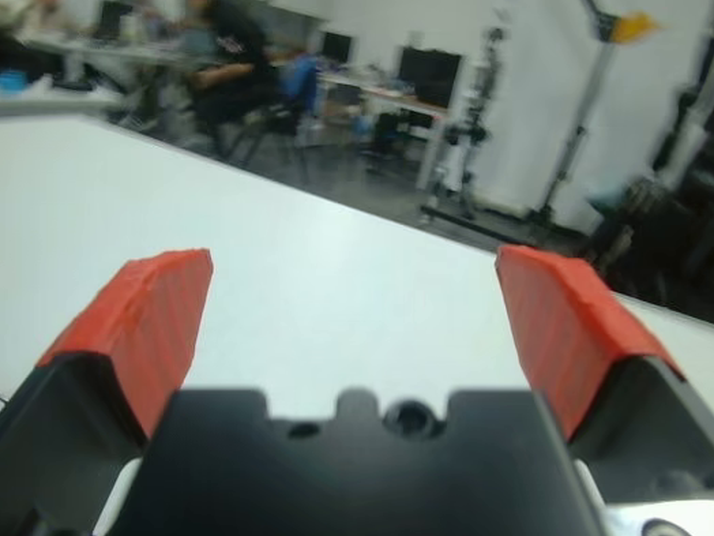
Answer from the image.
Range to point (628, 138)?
Approximately 2163 mm.
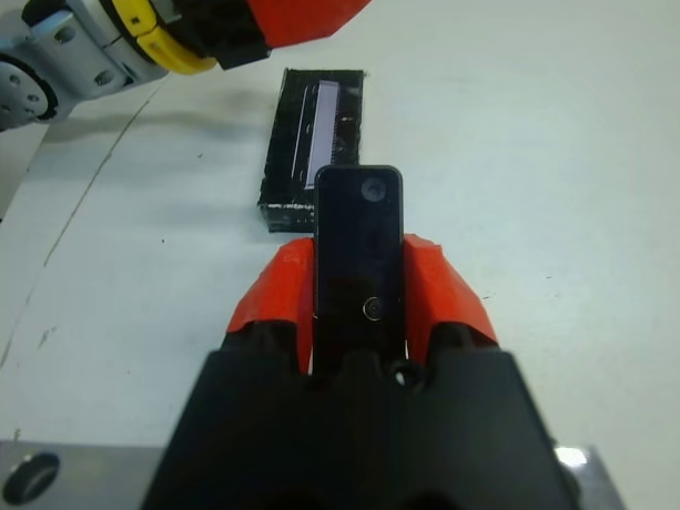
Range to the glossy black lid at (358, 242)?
Approximately 113 mm.
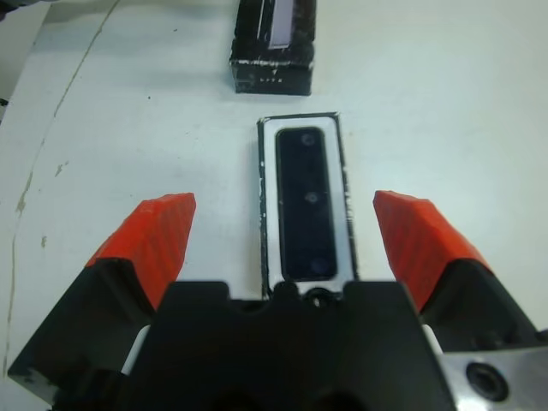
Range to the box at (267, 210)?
Approximately 136 mm.
